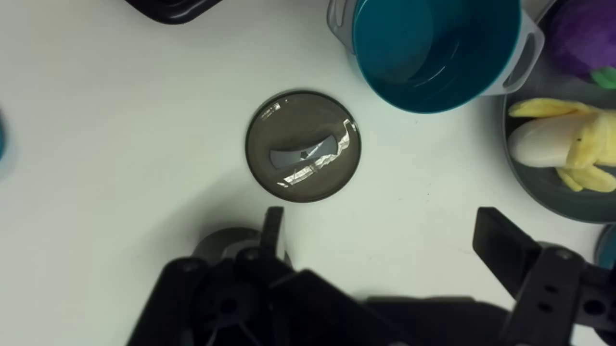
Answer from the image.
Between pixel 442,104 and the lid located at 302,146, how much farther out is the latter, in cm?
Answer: About 7.5 cm
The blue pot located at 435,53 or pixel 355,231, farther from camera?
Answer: Pixel 355,231
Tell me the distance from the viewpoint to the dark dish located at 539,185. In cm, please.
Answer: About 35.1 cm
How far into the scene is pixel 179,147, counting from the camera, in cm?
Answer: About 34.4 cm
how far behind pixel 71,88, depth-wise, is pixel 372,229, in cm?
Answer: About 6.6 cm
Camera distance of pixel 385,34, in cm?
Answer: About 31.1 cm
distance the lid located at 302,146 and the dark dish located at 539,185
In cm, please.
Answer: About 23.8 cm
